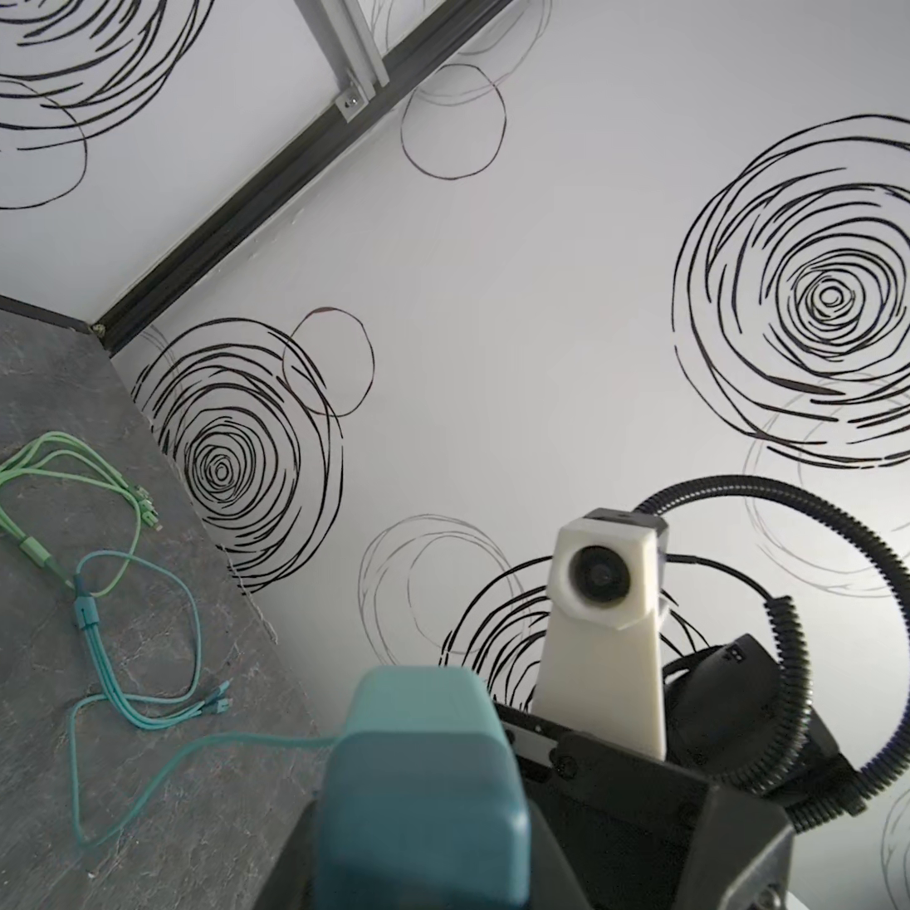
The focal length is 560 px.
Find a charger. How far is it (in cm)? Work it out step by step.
Position in the image: (423, 820)
Endpoints: (315, 831), (529, 831)
Size in pixels = 529 - 315 = 214 px
Real size ~ 2.6 cm
Distance from the camera = focal length * real size / size in pixels = 560 * 2.6 / 214 = 6.8 cm
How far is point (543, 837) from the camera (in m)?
0.080
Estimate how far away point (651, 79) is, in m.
0.578
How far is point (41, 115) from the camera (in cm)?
46.0
